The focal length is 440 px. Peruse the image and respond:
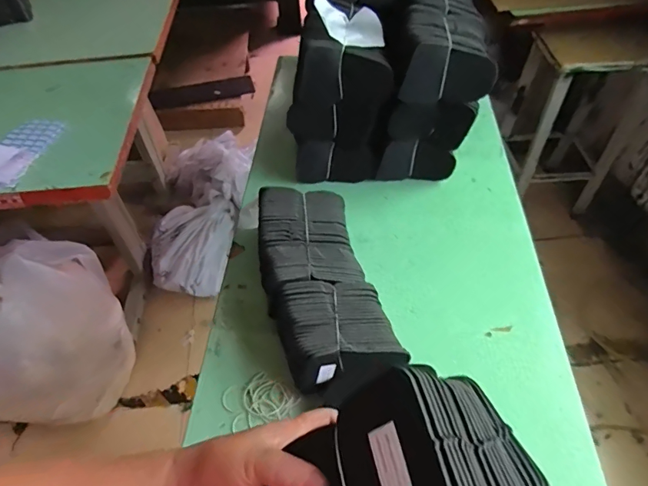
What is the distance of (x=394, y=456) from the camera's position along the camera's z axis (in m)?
0.248

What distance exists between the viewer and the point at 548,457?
0.557 meters

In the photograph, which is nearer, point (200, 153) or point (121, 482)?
point (121, 482)

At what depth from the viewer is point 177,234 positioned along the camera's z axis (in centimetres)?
160.8

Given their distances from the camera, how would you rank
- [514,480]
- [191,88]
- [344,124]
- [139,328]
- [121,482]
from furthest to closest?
[191,88], [139,328], [344,124], [121,482], [514,480]

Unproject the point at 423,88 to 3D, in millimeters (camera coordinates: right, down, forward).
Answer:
(158, -248, 710)

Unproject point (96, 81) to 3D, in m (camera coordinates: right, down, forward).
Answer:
(-0.626, -0.443, 1.188)

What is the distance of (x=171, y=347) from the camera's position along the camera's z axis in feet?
4.796

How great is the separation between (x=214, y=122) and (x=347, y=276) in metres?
1.694

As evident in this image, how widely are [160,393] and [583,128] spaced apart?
1.746m

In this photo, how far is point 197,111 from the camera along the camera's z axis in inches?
80.69

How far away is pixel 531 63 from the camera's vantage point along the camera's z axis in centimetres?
147.2

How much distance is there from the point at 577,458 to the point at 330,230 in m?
0.440

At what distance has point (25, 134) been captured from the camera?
3.211ft

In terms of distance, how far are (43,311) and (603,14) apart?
5.779 feet

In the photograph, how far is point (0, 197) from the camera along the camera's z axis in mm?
885

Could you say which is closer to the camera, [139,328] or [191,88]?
[139,328]

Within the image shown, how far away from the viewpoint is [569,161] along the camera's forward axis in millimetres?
1753

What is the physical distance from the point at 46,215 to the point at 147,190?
21.63 inches

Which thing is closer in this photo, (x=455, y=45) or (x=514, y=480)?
(x=514, y=480)

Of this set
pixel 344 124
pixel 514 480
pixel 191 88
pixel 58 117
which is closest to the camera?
pixel 514 480

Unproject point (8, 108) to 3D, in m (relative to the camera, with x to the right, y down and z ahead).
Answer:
(-0.839, -0.356, 1.140)

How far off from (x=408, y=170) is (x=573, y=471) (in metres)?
0.533
